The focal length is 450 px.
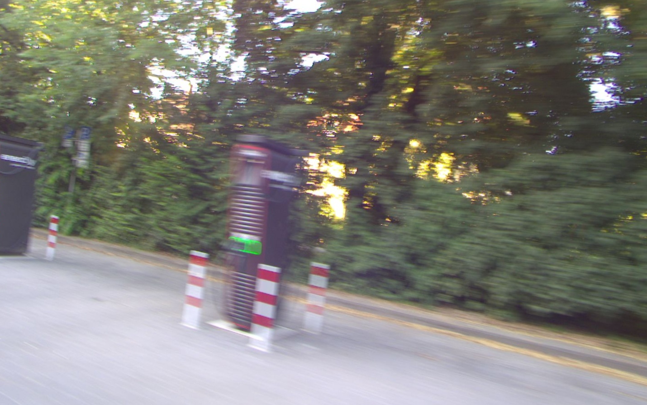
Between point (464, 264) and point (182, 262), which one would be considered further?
point (182, 262)

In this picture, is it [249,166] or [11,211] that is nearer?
[249,166]

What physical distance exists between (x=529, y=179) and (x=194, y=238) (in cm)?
751

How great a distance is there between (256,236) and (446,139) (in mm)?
5037

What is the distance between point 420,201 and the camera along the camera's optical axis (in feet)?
28.9

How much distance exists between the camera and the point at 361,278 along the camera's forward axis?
888cm

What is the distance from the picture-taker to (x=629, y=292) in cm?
702

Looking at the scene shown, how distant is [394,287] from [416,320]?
1.23 meters

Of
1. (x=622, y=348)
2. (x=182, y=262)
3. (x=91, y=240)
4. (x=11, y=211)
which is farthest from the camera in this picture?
(x=91, y=240)

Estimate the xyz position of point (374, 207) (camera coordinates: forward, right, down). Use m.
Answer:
(11.02, 1.22, 0.13)

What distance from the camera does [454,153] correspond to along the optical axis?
901 cm

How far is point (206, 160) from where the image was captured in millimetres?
10757

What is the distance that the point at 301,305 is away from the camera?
775 cm

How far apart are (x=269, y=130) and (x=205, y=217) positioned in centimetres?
264

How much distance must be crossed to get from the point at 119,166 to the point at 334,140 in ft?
20.9

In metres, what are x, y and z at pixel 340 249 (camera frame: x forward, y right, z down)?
(9.12, 0.33, 0.92)

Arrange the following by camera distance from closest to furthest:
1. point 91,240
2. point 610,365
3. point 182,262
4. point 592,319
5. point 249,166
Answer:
point 249,166
point 610,365
point 592,319
point 182,262
point 91,240

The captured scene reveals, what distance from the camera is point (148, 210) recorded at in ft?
38.7

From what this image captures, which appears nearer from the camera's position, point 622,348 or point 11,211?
point 622,348

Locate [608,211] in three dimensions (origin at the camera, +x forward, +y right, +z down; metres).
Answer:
(7.02, 4.24, 0.14)

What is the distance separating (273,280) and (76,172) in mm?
10904

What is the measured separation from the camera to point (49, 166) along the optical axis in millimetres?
13613

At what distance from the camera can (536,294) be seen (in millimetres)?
7467
